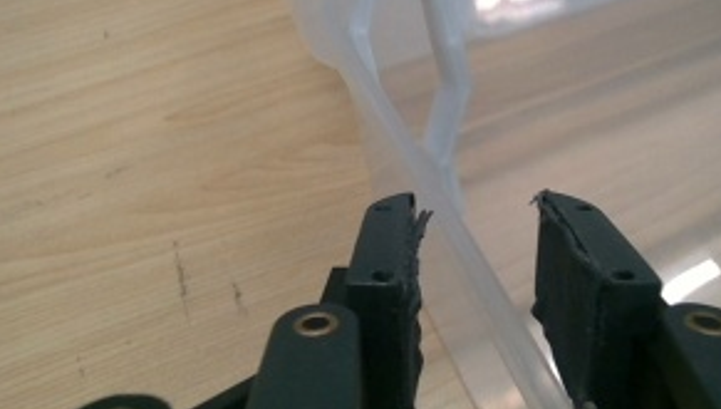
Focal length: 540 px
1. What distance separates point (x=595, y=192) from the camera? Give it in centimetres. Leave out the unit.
26.8
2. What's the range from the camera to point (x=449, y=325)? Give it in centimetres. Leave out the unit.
24.2
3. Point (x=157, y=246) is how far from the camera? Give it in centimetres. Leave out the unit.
25.7
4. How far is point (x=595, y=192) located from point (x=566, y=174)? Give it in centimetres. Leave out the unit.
1.8
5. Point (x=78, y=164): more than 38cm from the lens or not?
no
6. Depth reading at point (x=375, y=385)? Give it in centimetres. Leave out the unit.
7.9
